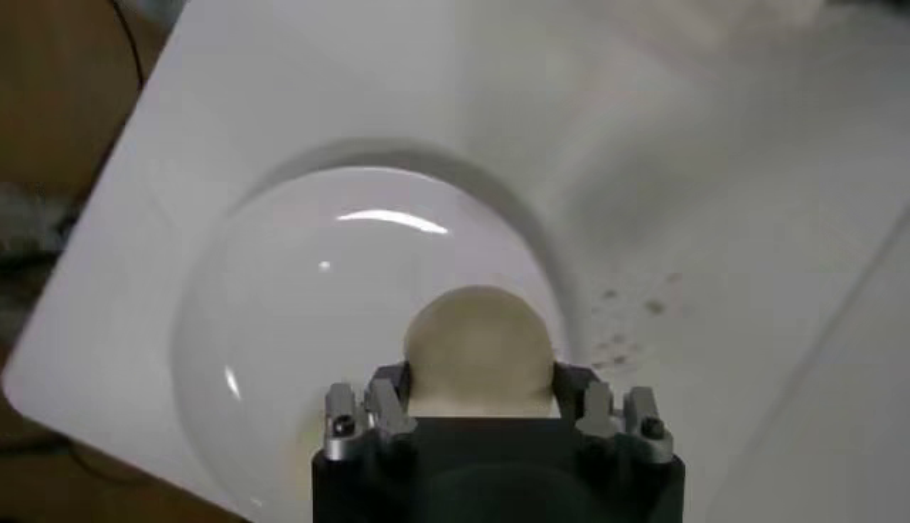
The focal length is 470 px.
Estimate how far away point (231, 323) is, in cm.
37.9
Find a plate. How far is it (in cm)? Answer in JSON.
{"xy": [286, 286], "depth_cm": 38.0}
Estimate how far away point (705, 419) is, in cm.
42.7
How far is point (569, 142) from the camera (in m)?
0.381
